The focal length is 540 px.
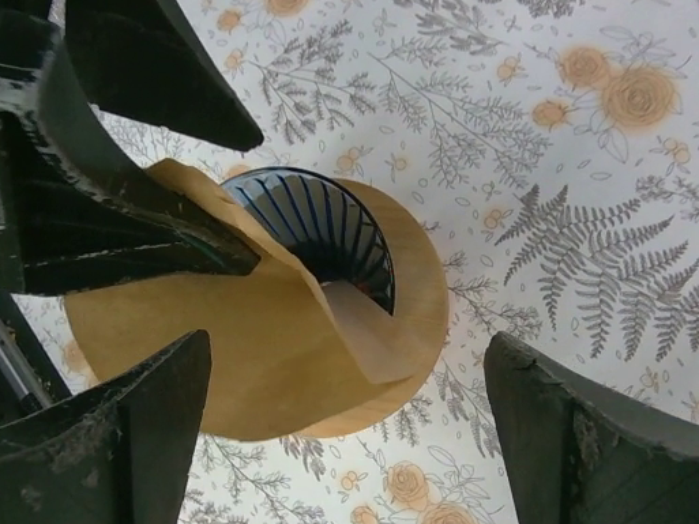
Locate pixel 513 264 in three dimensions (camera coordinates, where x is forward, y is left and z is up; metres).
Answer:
(0.359, -0.110, -0.002)

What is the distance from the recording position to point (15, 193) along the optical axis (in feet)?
0.416

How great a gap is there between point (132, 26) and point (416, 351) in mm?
161

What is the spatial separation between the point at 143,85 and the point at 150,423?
0.478 feet

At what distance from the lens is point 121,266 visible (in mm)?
177

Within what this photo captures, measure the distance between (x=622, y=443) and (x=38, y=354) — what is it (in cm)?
49.9

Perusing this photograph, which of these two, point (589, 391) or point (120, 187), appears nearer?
point (589, 391)

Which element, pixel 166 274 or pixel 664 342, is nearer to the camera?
pixel 166 274

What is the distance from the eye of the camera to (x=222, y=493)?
39.2 cm

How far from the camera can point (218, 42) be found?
1.494ft

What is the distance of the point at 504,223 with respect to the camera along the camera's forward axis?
36.5 centimetres

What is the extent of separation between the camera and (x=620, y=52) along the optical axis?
14.22 inches

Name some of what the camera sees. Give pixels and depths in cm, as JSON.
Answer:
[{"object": "worktop", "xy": [628, 227], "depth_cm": 34.2}, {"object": "coffee filter", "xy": [232, 350], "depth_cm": 19.5}, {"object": "dripper", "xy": [330, 227], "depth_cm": 22.4}]

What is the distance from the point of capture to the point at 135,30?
183 mm

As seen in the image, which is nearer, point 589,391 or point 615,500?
point 615,500

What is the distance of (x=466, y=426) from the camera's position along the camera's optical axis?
1.151 ft

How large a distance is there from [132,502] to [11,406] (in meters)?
0.443

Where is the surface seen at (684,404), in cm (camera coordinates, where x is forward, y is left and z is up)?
(31.7, -20.4, -8.7)
